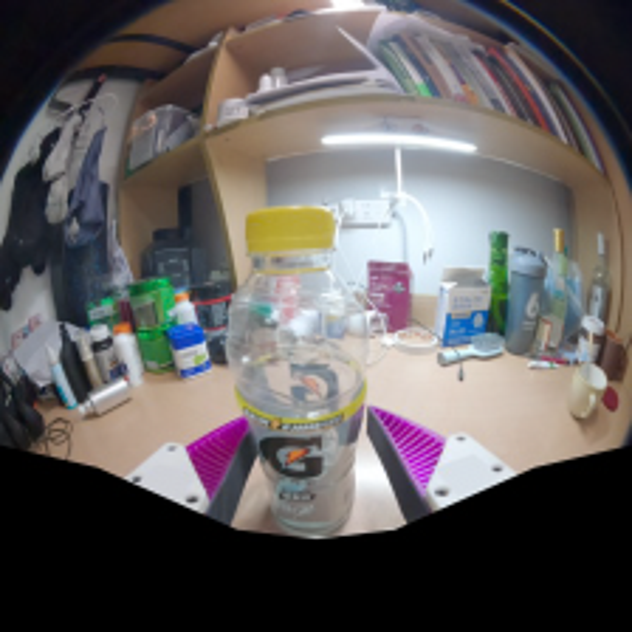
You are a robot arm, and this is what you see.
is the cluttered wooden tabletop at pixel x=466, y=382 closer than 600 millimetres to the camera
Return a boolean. true
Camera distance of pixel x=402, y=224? ~652 millimetres
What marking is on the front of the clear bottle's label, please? A large letter G with an orange bolt
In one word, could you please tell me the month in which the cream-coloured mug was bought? I'm sorry, but the photo can't show when the mug was bought.
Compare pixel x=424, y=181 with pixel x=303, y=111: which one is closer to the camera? pixel x=303, y=111
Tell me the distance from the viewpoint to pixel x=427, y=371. ~395 millimetres
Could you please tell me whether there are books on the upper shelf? Yes, a row of books stands on the upper shelf at the right.
